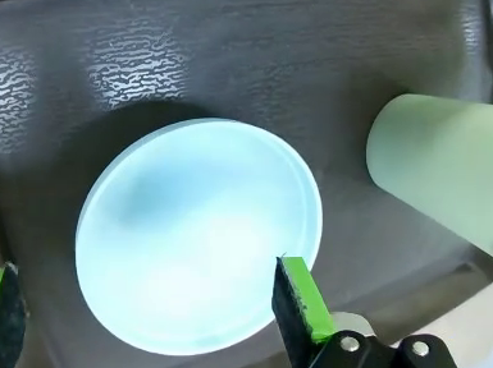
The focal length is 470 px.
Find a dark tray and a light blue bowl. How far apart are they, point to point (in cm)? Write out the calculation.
Dark tray: at (59, 50), depth ≈ 21.2 cm
Light blue bowl: at (187, 220), depth ≈ 19.2 cm
Difference in the image plane ≈ 9.7 cm
Depth difference = 21.2 − 19.2 = 2.0 cm
Total distance = √(difference in the image plane² + depth difference²) = √(9.7² + 2.0²) = 9.9 cm
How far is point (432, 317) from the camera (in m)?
0.315
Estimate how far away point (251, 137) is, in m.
0.192
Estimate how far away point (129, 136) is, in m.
0.232
